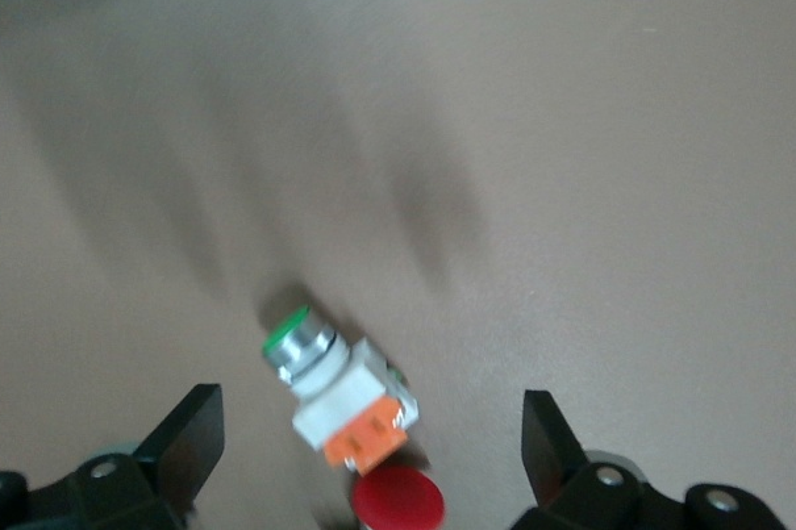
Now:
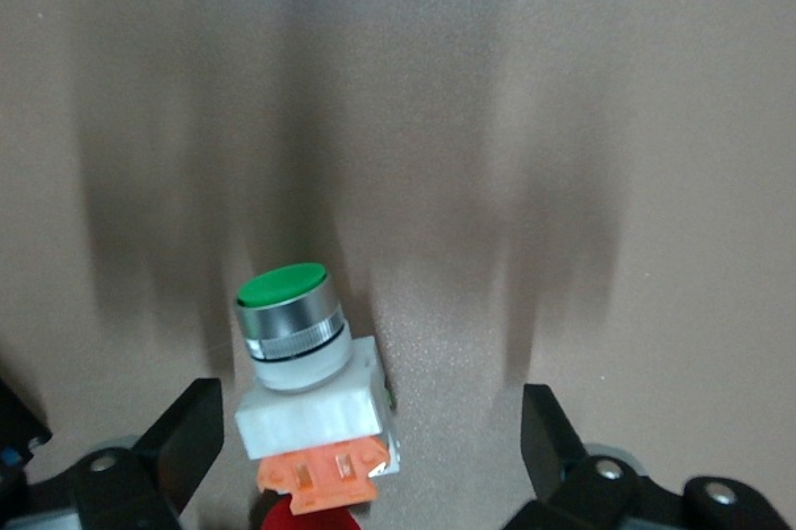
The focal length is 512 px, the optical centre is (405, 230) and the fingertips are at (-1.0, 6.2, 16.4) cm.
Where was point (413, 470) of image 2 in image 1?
[433, 415]
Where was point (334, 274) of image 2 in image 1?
[319, 310]
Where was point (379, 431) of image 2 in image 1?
[384, 390]
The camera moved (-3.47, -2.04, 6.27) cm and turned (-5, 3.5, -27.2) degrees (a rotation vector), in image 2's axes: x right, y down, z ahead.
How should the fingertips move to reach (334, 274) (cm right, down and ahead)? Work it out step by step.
In image 1: (319, 310)
Lens distortion: small
Without the rotation = (319, 310) rotated by (5, -3.5, 27.2) degrees = (271, 211)
Disparity in x = 271 - 334 = -63 px
Pixels from centre = 271 - 405 = -134 px
Depth = (focal length × move right - pixels from centre × move ahead) / disparity = (512 × (-3.47) - (-134) × 6.27) / (-63) = (-1776.64 - (-840.18)) / (-63) = -936.46 / (-63) = 14.9 cm
Right of the camera = (x - centre x) × depth / focal length = (334 - 405) × 14.9 / 512 = -2.1 cm
Down from the camera = (y - centre y) × depth / focal length = (274 - 230) × 14.9 / 512 = 1.3 cm
Offset = (right, down, depth) - fingertips = (-2.1, 1.3, 14.9) - (-1.0, 6.2, 16.4) = (-1.1, -4.9, -1.5) cm
Would closing now pinch that exact spot? no
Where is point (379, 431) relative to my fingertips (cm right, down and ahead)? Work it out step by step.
In image 1: (384, 390)
Lens distortion: small
Without the rotation = (384, 390) rotated by (5, -3.5, 27.2) degrees = (295, 311)
Disparity in y = 311 - 431 = -120 px
Pixels from centre = 311 - 230 = 81 px
Depth = (focal length × move down - pixels from centre × move ahead) / disparity = (512 × (-2.04) - 81 × 6.27) / (-120) = (-1044.48 - 507.87) / (-120) = -1552.35 / (-120) = 12.9 cm
Right of the camera = (x - centre x) × depth / focal length = (379 - 405) × 12.9 / 512 = -0.7 cm
Down from the camera = (y - centre y) × depth / focal length = (431 - 230) × 12.9 / 512 = 5.1 cm
Offset = (right, down, depth) - fingertips = (-0.7, 5.1, 12.9) - (-1.0, 6.2, 16.4) = (0.3, -1.1, -3.5) cm
Would closing now pinch that exact spot? maybe
